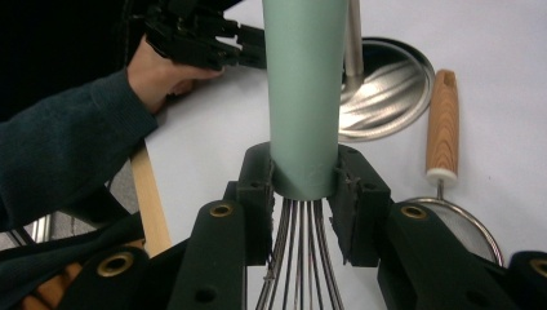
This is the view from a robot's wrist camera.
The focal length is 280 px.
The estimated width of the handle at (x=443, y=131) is 2 cm.
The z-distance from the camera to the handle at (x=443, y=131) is 21 cm.
